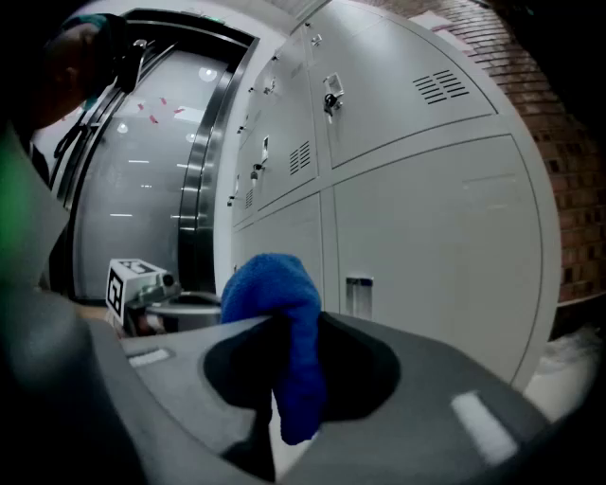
Pixel (414, 204): how much farther than pixel (296, 301) (meters)?
=> 0.055 m
From the camera, how far is the blue cloth at (270, 285) (meters)?
=> 0.084 m
i need the depth for pixel (177, 220)
Use meters.
=> 0.620 m
Pixel (296, 301) is how far from the blue cloth at (270, 285) (meters)?
=> 0.019 m
Which is more close to camera, pixel (279, 260) or pixel (385, 299)?
=> pixel (279, 260)
What's the 3D distance pixel (177, 220) to pixel (385, 299) (meters)?
=> 0.931 m
Pixel (433, 299) nearer to the lens than pixel (365, 296)?
=> yep
